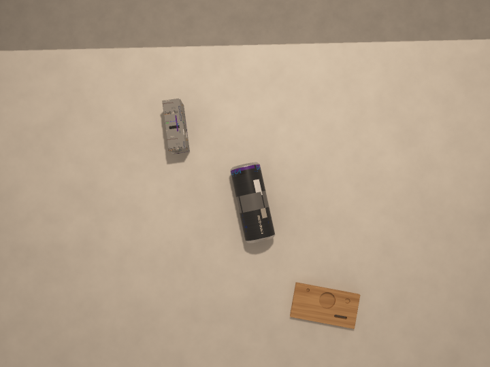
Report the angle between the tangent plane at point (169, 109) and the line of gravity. 90°
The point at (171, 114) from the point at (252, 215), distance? 22.0 centimeters
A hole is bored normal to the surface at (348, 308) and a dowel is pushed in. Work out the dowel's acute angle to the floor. 90°
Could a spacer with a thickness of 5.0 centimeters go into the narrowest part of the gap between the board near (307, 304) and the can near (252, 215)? yes
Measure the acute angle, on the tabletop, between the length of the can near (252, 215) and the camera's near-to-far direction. 11°
